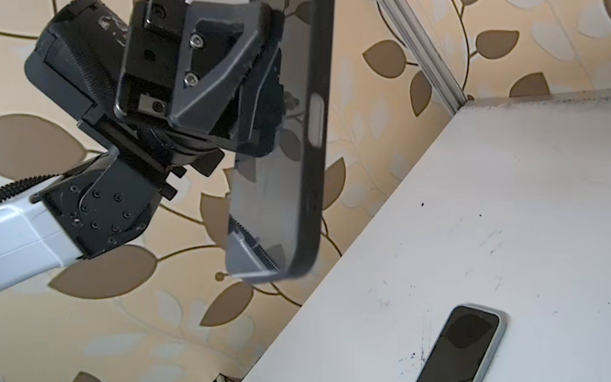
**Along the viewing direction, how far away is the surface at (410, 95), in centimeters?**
Depth: 87.3 cm.

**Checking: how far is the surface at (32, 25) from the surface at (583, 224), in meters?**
I get 0.783 m.

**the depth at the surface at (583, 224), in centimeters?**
42.0 cm from the camera.

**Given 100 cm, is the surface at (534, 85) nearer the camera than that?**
Yes.

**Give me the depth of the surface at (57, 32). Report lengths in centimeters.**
The camera is 30.7 cm from the surface at (57, 32).

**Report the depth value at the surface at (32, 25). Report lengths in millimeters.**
Maybe 674 mm.

